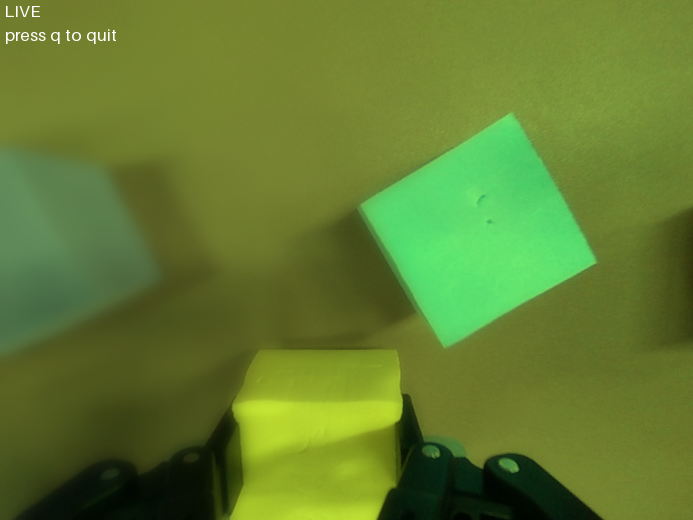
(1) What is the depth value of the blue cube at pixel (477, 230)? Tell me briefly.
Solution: Roughly 14.2 cm.
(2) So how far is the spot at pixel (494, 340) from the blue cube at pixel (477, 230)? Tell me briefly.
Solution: Around 8.5 cm, point to point.
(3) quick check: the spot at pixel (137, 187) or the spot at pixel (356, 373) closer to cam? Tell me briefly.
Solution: the spot at pixel (356, 373)
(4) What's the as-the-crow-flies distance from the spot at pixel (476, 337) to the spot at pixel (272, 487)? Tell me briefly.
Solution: About 11.8 cm.
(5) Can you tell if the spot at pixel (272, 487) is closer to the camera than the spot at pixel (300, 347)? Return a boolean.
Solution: True
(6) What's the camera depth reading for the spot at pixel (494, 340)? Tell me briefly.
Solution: Around 20.5 cm.
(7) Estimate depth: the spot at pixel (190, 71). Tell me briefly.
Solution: Estimated at 19.3 cm.
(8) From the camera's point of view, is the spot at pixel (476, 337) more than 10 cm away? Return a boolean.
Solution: True
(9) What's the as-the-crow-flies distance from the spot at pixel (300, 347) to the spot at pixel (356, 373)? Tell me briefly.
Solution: It comes to 5.7 cm.
